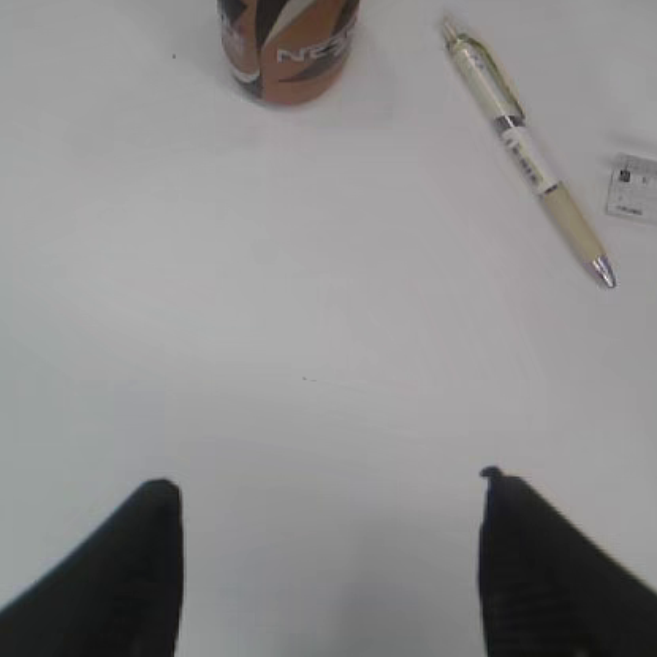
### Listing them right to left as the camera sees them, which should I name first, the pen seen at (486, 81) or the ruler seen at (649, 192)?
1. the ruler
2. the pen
1. the ruler

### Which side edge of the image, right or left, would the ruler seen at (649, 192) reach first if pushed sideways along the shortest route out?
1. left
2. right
2. right

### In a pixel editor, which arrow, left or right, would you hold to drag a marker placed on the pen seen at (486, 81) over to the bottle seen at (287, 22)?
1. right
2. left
2. left

